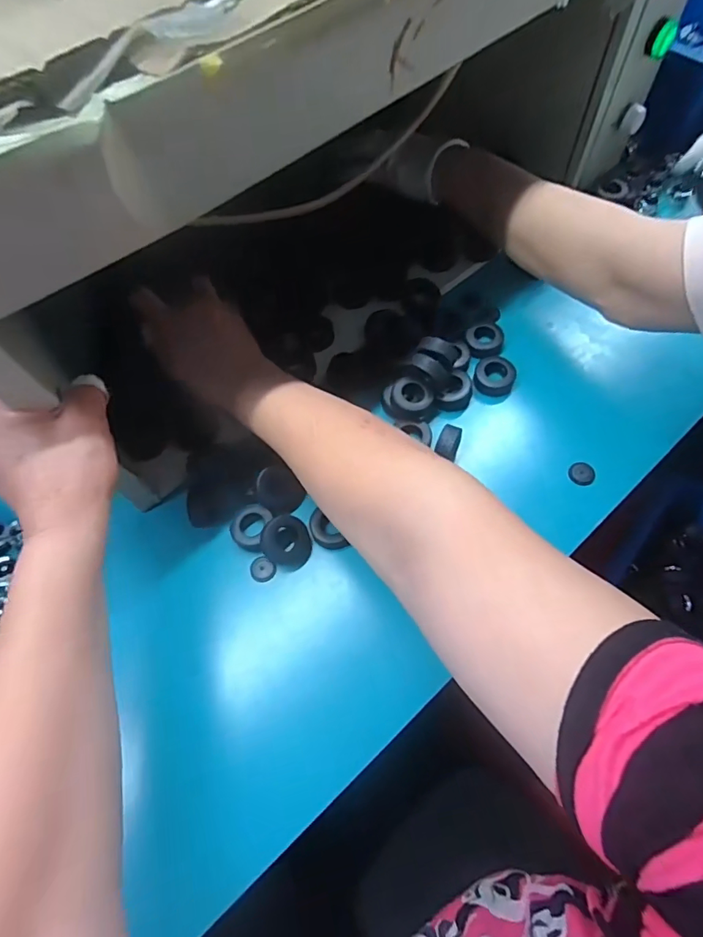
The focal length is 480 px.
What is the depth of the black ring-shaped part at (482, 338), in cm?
46.7
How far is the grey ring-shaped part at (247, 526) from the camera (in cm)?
38.8
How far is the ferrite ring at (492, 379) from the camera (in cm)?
44.8
